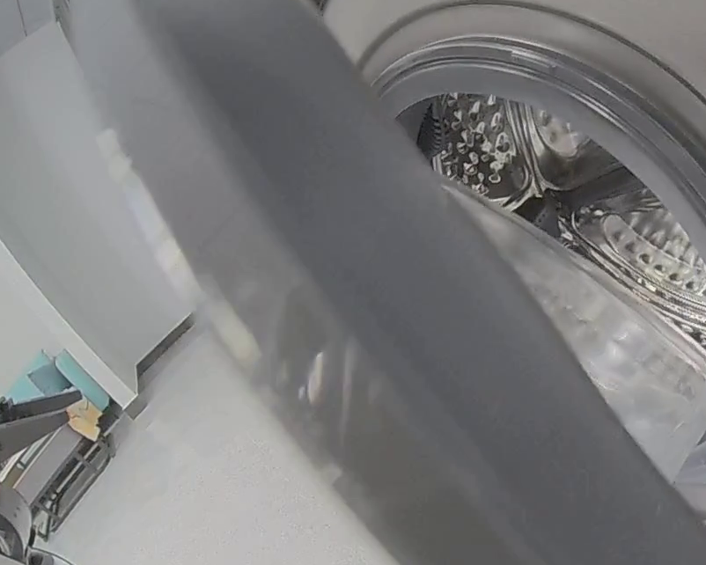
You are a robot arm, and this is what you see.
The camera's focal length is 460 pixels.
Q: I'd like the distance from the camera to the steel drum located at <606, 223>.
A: roughly 52.5 centimetres
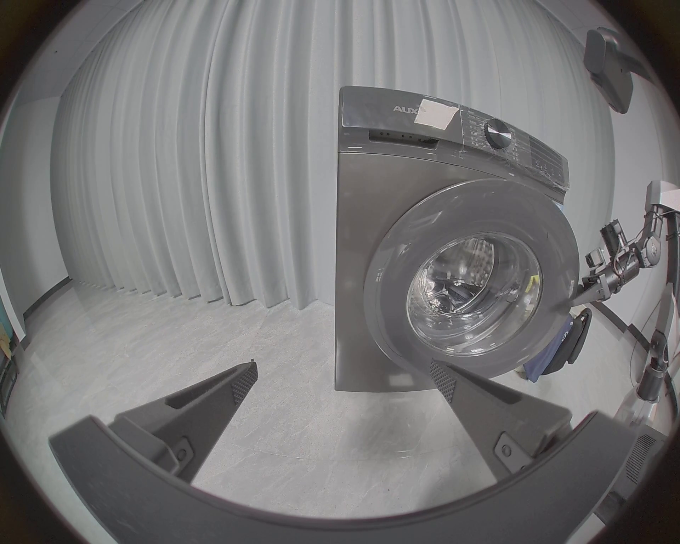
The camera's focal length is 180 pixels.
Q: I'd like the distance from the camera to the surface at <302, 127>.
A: roughly 66.7 centimetres
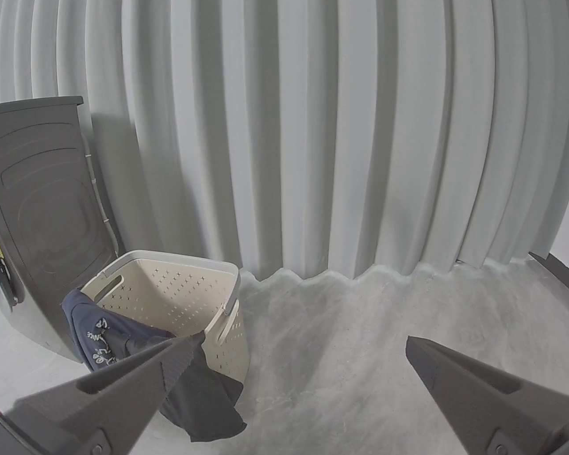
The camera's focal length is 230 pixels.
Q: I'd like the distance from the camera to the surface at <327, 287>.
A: roughly 96.2 centimetres
